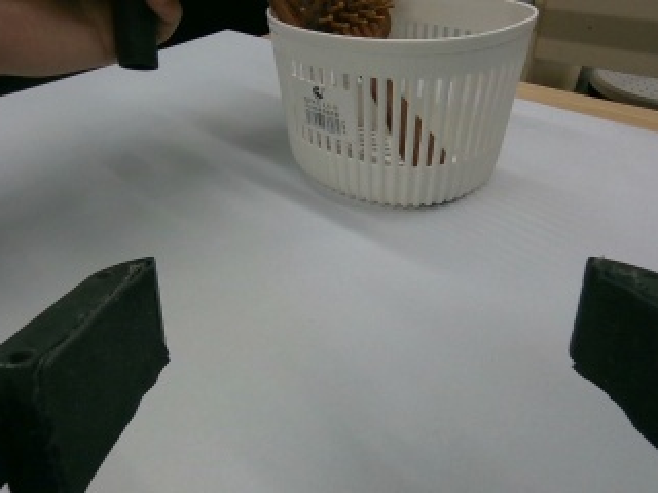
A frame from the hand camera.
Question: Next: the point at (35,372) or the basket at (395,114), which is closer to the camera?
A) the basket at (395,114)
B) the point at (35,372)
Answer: B

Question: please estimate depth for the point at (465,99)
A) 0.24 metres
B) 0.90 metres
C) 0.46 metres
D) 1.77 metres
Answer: A

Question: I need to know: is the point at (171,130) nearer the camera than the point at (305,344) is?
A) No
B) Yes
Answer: A

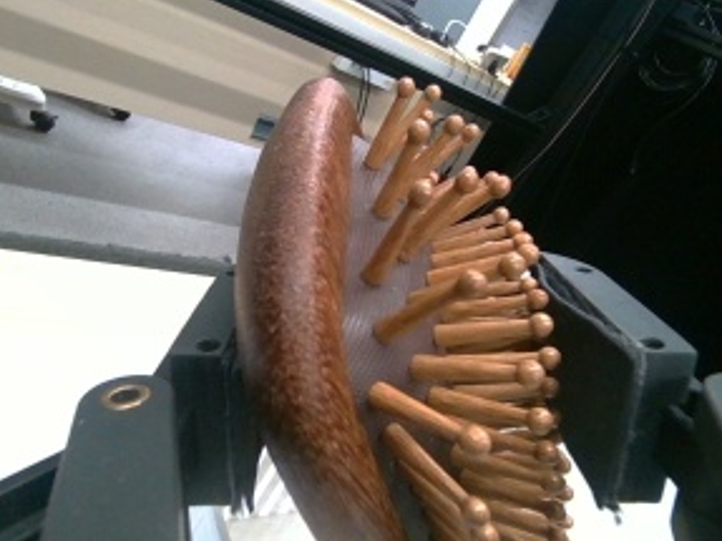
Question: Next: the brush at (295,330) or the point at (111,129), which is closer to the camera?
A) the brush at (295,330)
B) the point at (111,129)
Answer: A

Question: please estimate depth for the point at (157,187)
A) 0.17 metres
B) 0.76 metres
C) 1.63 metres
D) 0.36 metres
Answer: C

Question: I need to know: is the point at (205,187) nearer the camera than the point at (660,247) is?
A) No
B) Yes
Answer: A

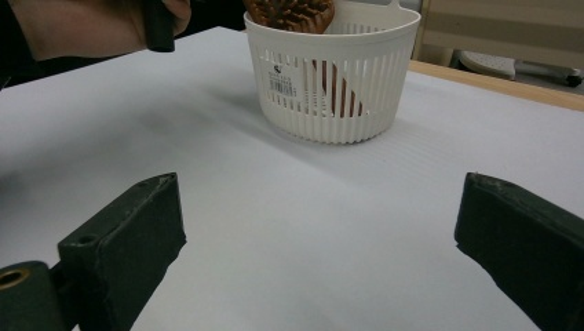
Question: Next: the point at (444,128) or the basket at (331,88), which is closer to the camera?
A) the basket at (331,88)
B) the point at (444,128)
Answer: A

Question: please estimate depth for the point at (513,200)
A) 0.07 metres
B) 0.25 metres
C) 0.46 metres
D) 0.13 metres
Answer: A

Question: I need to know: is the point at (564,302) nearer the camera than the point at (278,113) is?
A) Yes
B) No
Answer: A

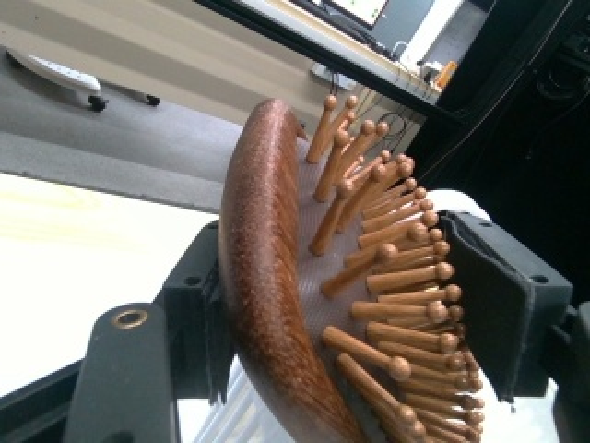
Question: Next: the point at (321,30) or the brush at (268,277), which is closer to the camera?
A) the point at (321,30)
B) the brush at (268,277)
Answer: B

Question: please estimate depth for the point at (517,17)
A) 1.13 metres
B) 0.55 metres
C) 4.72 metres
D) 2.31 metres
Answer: A

